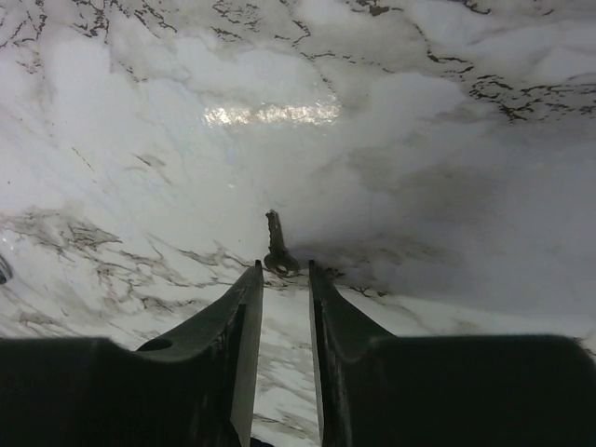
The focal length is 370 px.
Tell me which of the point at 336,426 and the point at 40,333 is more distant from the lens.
point at 40,333
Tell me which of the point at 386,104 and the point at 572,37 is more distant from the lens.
point at 386,104
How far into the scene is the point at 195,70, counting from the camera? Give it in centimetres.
11.5
